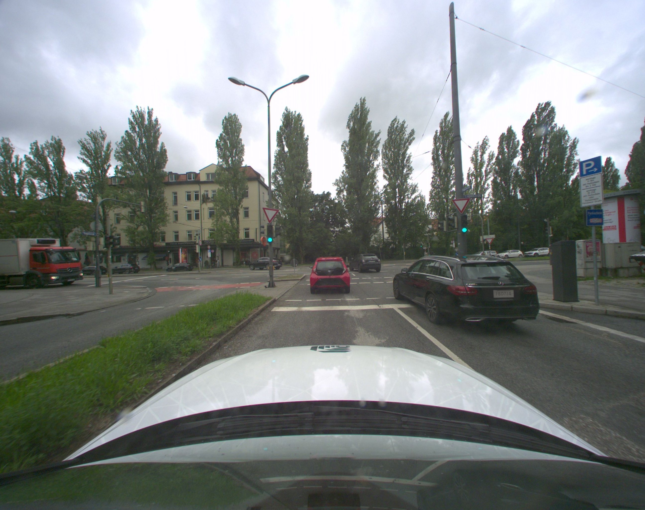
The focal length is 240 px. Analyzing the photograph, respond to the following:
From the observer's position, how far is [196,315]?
15.9ft

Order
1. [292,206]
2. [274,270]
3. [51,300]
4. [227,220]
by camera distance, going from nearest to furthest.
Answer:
[51,300] → [274,270] → [292,206] → [227,220]

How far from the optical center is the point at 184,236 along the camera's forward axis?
168ft

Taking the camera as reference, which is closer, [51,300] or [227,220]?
[51,300]

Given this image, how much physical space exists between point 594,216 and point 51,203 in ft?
238

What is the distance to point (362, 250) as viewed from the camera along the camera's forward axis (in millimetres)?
43222

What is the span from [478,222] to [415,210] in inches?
561

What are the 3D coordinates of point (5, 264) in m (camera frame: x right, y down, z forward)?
(-23.44, 0.81, 17.60)

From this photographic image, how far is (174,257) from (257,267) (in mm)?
33167

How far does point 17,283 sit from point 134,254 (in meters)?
35.8

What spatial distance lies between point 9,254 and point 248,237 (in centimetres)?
4049

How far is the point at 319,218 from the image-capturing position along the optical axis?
67.7m

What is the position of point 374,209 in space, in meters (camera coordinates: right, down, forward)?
(8.28, -7.60, 41.98)

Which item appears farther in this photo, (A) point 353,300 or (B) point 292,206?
(B) point 292,206

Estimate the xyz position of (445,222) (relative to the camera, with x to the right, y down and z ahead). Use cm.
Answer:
(657, -169, 1333)

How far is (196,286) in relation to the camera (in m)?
14.4

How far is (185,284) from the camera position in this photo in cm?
1615

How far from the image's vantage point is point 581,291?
793cm

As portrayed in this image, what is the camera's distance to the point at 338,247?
164 feet

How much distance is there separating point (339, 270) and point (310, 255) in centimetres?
4322

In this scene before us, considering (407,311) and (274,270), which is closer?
(407,311)

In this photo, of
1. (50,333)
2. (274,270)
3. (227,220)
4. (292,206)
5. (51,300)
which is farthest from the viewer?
(227,220)

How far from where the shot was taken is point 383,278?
600 inches
